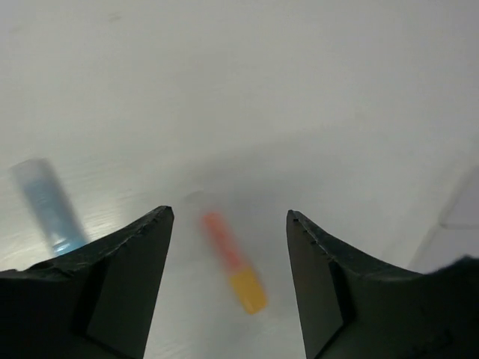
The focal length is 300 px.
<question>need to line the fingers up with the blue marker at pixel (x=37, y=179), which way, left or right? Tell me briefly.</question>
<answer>Left, I think.</answer>
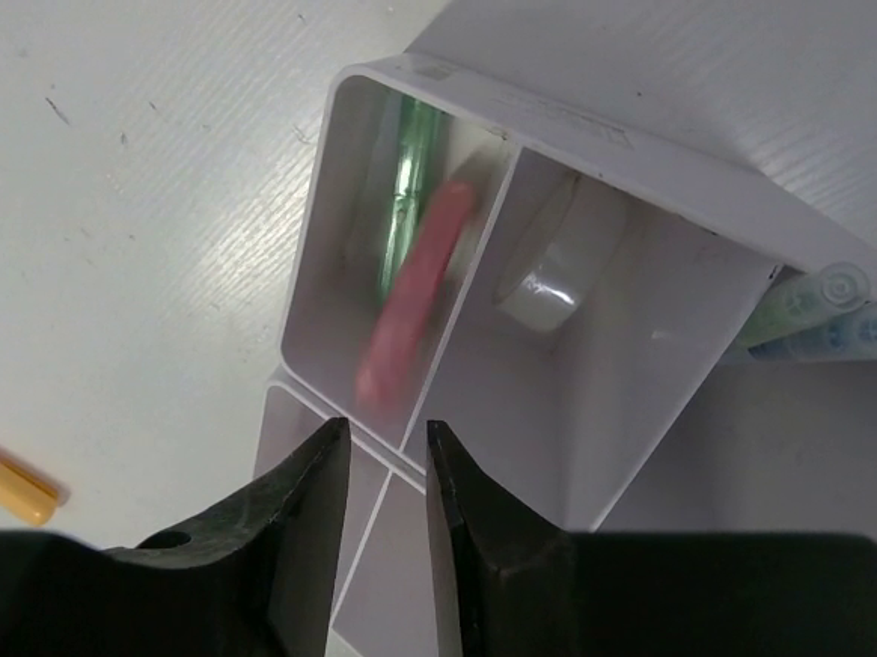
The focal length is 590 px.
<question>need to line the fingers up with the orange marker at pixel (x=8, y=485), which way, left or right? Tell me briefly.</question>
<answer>Left, I think.</answer>
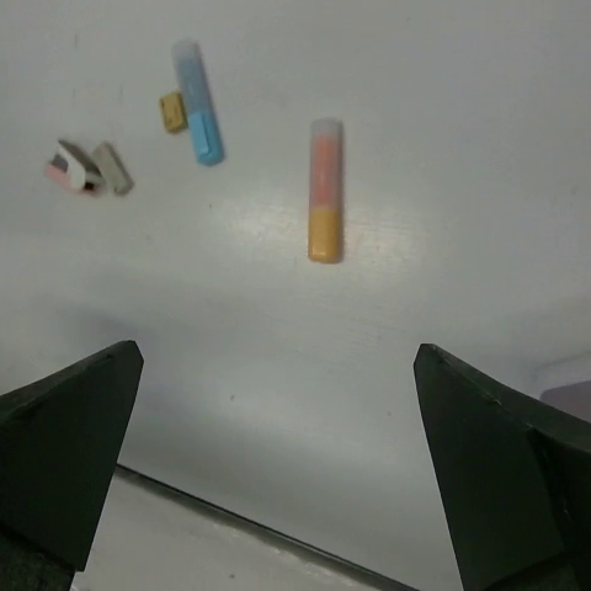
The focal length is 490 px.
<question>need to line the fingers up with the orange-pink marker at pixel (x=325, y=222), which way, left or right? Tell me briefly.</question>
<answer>Right, I think.</answer>
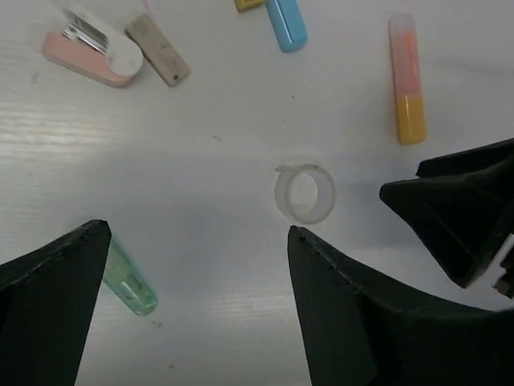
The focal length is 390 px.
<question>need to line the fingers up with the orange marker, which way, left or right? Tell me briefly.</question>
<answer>Right, I think.</answer>
